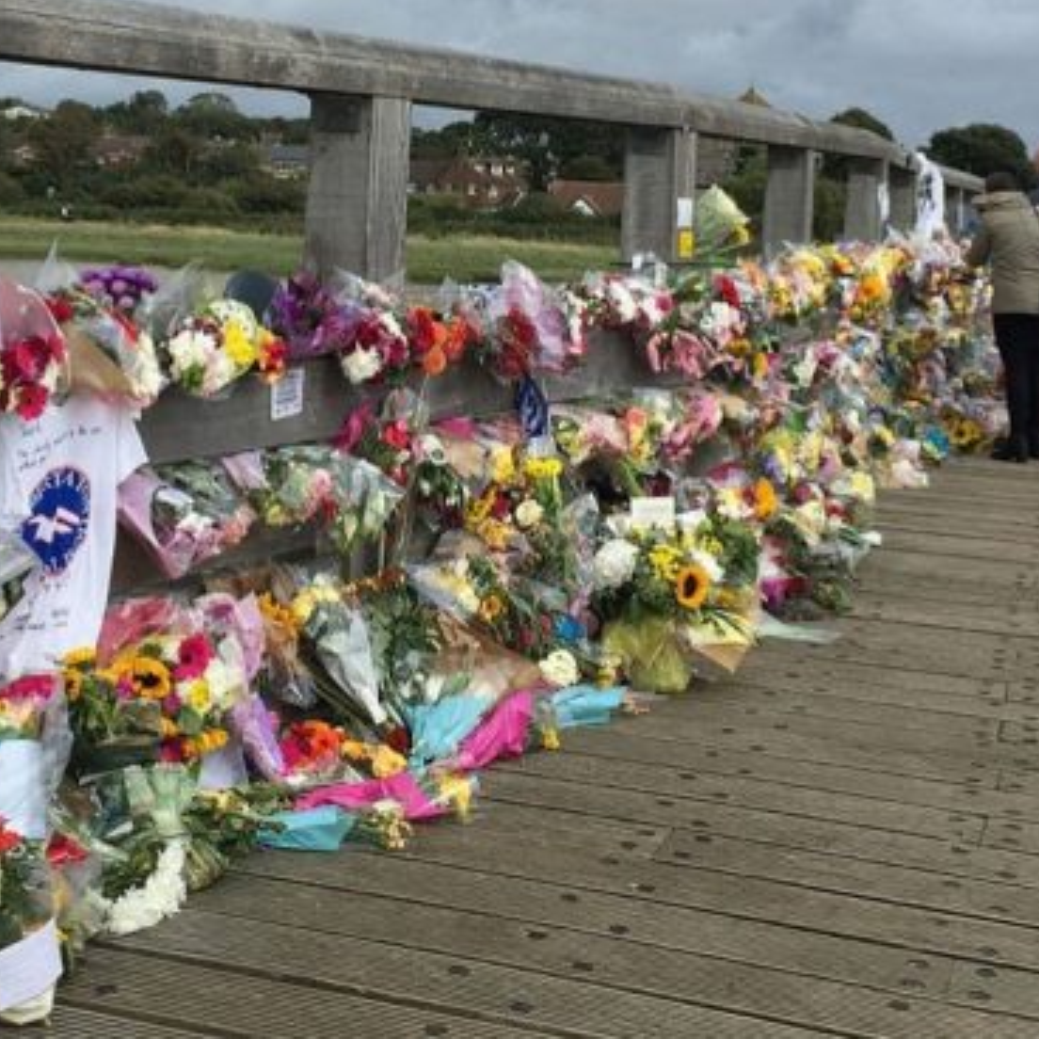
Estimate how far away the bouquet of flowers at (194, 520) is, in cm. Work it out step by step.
Edge pixels: (146, 465), (210, 560)
Real span ≈ 24.6 cm
Span in pixels = √((210 - 146)² + (560 - 465)²) = 115 px
Focal length ≈ 2160 px
Distance = focal length · real span / span in pixels = 2160 · 24.6 / 115 = 462.1 cm
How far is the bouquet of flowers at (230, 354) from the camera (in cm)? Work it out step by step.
Edge pixels: (168, 379), (280, 339)
Real span ≈ 25.6 cm
Span in pixels = √((280 - 168)² + (379 - 339)²) = 119 px
Distance = focal length · real span / span in pixels = 2160 · 25.6 / 119 = 464.7 cm
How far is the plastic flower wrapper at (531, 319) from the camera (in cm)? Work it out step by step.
Edge pixels: (499, 274), (567, 362)
Real span ≈ 32.3 cm
Span in pixels = √((567 - 499)² + (362 - 274)²) = 111 px
Distance = focal length · real span / span in pixels = 2160 · 32.3 / 111 = 628.5 cm
